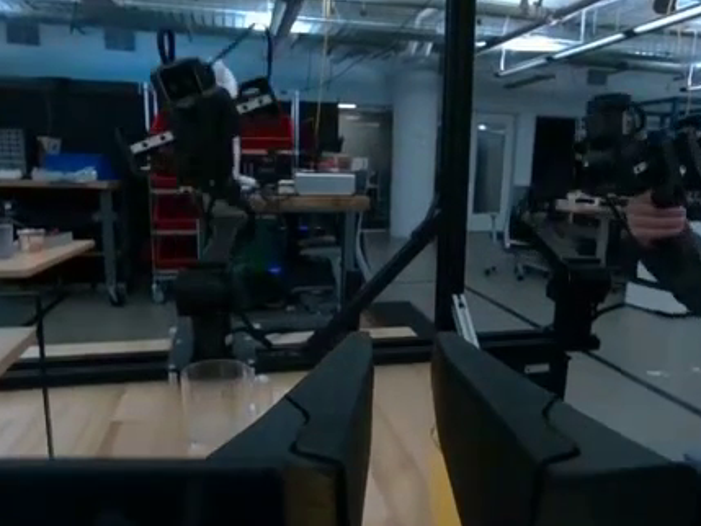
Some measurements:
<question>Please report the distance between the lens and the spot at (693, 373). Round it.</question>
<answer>approximately 3.2 m</answer>
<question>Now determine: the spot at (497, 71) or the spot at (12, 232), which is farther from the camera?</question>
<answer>the spot at (497, 71)</answer>
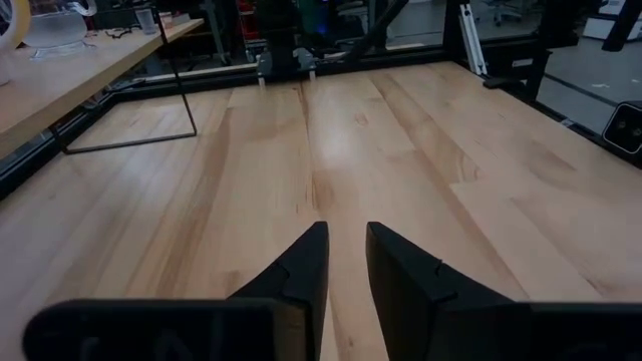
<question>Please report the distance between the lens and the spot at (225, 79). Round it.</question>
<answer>approximately 0.7 m</answer>
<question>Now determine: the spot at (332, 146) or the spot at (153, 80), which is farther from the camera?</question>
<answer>the spot at (153, 80)</answer>
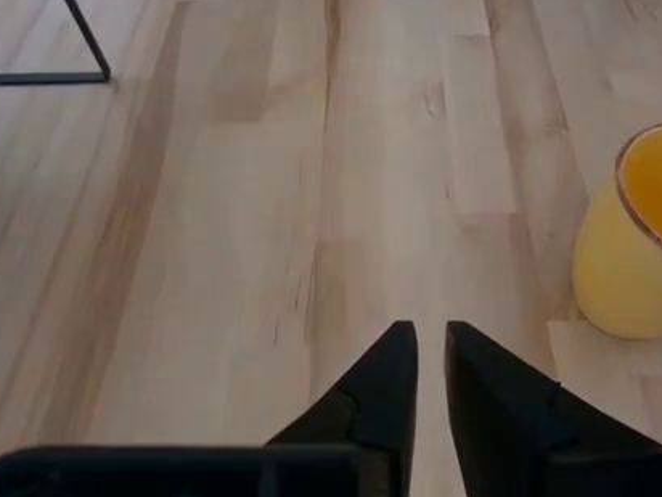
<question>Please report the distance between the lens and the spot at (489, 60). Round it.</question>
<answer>approximately 0.4 m</answer>
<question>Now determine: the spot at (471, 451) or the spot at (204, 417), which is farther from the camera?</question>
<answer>the spot at (204, 417)</answer>
